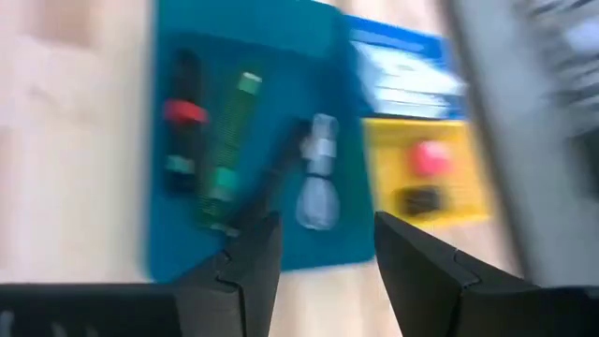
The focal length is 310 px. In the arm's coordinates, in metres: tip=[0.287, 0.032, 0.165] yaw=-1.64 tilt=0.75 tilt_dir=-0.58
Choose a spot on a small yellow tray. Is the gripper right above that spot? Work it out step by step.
Small yellow tray: at (391, 134)
Spot straight below the gripper: (226, 242)
Gap right in the picture ≈ 0.176 m
Gap up in the picture ≈ 0.124 m
Picture right, in the arm's axes = (cos(yaw), sin(yaw)) = (cos(-1.64), sin(-1.64)) = (-0.069, -0.998)
Picture up, in the arm's axes = (-sin(yaw), cos(yaw)) = (0.998, -0.069)
Move = gap right × picture right + gap up × picture up = 0.176 × (-0.069, -0.998) + 0.124 × (0.998, -0.069) = (0.112, -0.184) m
Target = tip + move = (0.287, 0.032) + (0.112, -0.184) = (0.399, -0.152) m
Length of the move = √(0.112² + (-0.184)²) = 0.215 m
Lined up (within 0.02 m)? 0.215 ≥ 0.02, so no
